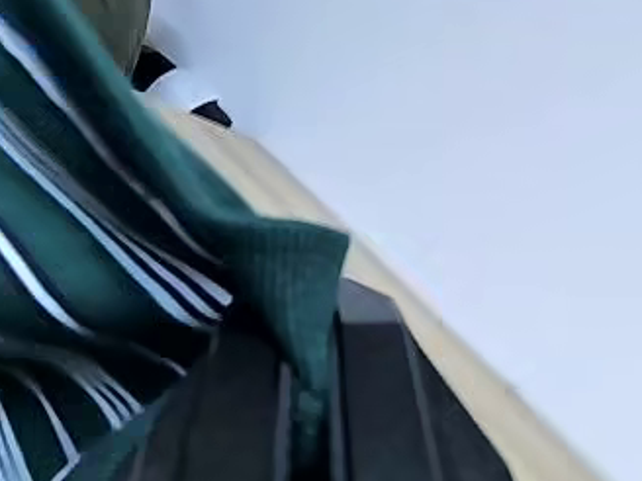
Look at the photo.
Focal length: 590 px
camera to point (x=122, y=245) distance pls
Answer in centimeters. Point (x=122, y=245) sits about 9.5 cm away.
In terms of distance to the camera, which is greater: point (x=627, y=130) or point (x=308, y=421)? That's point (x=627, y=130).
What is the distance between point (x=627, y=124) and point (x=308, y=421), measured point to point (centimeters)? 82.8 cm or so.
